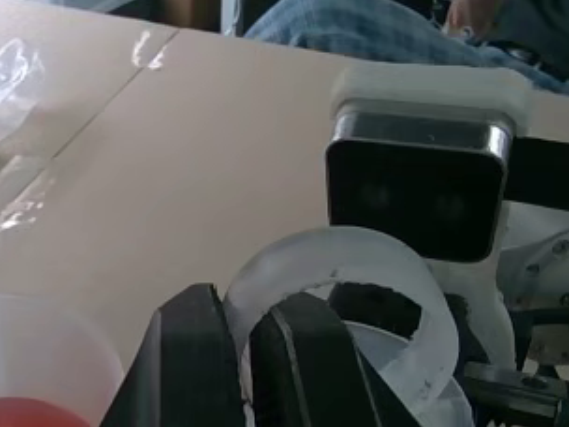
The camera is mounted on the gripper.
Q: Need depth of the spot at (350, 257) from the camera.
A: approximately 10.1 cm
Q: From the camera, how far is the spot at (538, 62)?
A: approximately 95.5 cm
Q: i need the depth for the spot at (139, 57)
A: approximately 69.1 cm
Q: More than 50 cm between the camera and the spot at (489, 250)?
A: nope
